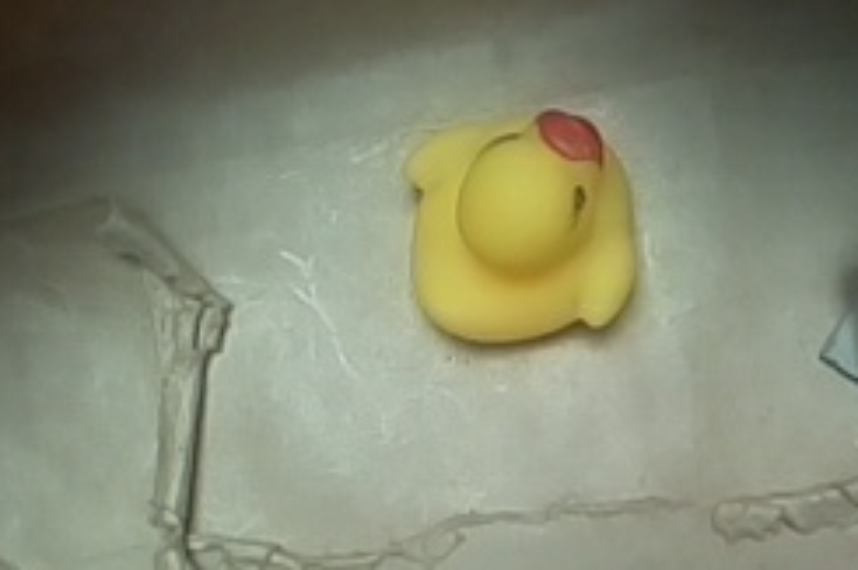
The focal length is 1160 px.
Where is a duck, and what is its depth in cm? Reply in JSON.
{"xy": [523, 243], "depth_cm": 15.4}
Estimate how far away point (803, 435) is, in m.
0.17
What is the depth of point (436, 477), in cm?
17.1
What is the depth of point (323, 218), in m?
0.17
